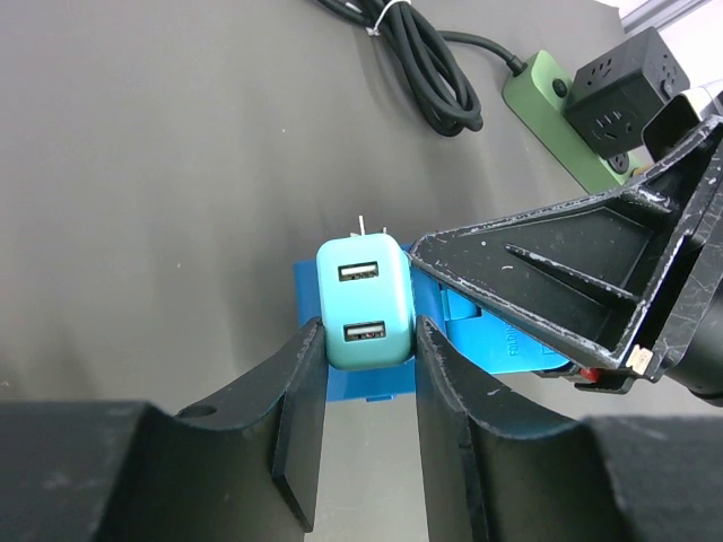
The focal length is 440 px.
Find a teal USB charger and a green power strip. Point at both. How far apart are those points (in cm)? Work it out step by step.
Teal USB charger: pixel (365, 277), depth ≈ 12.8 cm
Green power strip: pixel (528, 93), depth ≈ 34.7 cm
Difference across the image ≈ 19.2 cm
Depth difference = 34.7 - 12.8 = 21.9 cm
Total distance = sqrt(difference across the image^2 + depth difference^2) = sqrt(19.2^2 + 21.9^2) = 29.1 cm
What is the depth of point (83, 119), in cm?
19.1
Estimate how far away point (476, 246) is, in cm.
17.6
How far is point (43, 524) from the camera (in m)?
0.029
